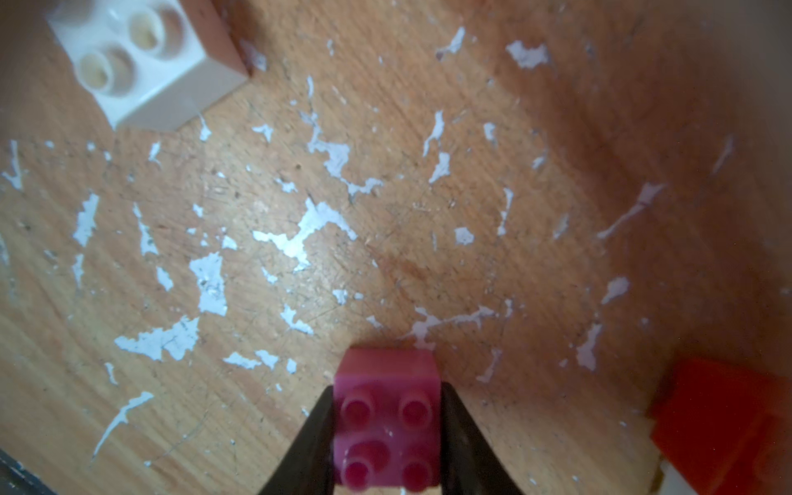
### Say left or right: where is the gripper relative to the white brick near (145, 64) in the picture?
right

### Measured against the white brick near (145, 64), does the dark pink brick near (387, 419) sit left or right in the frame?
right

### For reaching the dark pink brick near (387, 419), does the white brick near (145, 64) go up or down in the picture?
down

### Is 1 cm of forward travel too little to carry the fingertips to the point where they line up with the white brick near (145, 64)? (yes/no)
Yes

